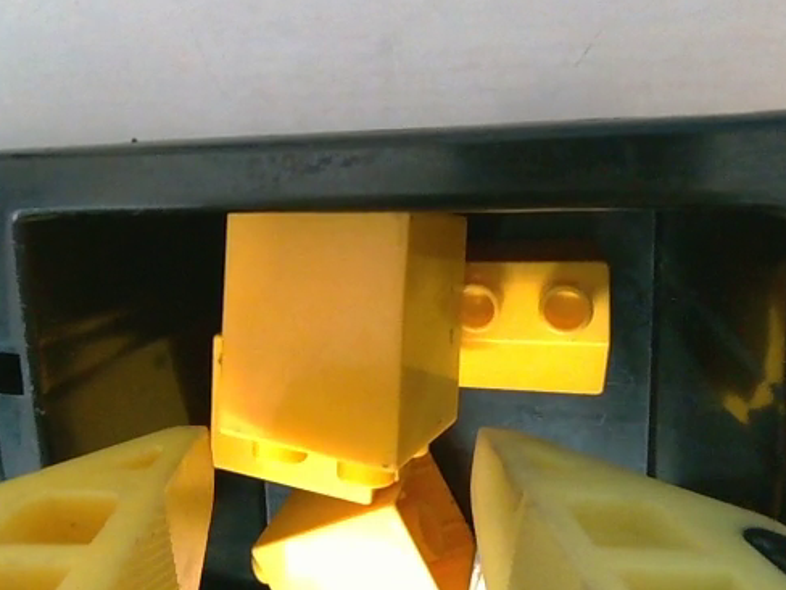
Query: My hand camera: how far up or down to the yellow brick at <337, 345> from my aim (inches)?
Result: up 0.5 inches
Query: Determine the axial distance between the fingertips and the yellow brick at <337, 345>. [inches]
Result: about 0.4 inches
